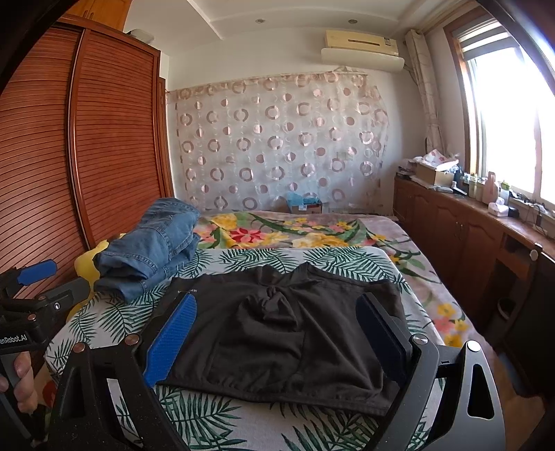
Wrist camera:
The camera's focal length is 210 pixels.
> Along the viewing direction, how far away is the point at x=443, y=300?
594 mm
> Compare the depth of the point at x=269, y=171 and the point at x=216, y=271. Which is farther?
the point at x=269, y=171
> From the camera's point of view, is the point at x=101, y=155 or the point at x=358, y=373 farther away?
the point at x=101, y=155
